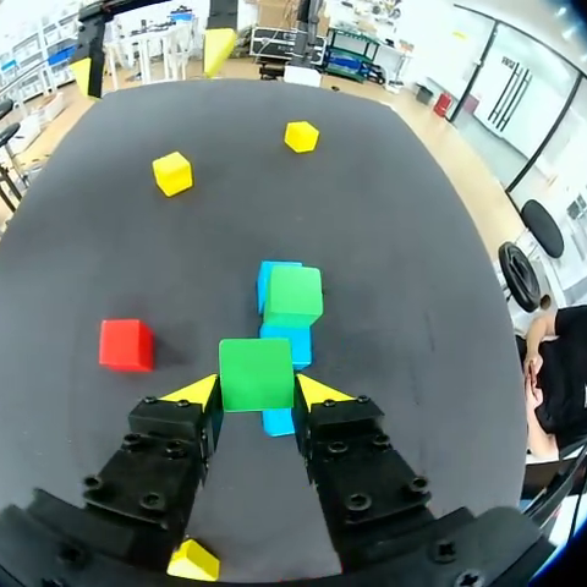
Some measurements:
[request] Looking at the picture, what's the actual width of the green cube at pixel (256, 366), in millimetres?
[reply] 28
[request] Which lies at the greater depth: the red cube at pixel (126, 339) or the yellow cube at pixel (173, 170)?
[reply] yellow cube
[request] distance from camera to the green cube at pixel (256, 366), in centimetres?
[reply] 9.6
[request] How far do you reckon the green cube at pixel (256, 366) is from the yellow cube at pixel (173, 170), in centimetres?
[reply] 21.0
